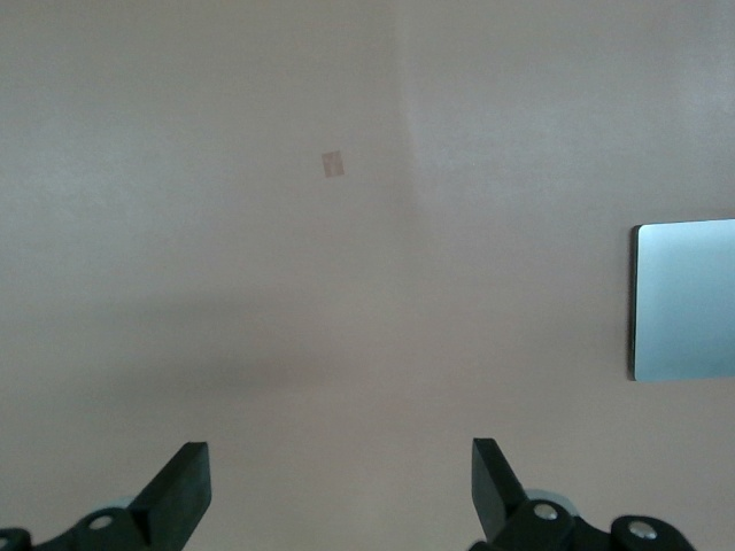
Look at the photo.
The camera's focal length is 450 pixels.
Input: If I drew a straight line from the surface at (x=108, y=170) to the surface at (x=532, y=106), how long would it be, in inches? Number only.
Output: 20.9
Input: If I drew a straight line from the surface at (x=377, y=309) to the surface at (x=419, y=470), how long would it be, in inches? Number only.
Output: 9.3
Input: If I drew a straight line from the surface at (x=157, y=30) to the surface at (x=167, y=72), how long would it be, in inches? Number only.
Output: 1.9
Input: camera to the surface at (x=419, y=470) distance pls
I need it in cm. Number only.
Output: 61.3
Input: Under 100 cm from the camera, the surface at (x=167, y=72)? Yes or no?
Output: yes
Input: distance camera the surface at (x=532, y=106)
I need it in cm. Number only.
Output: 54.5
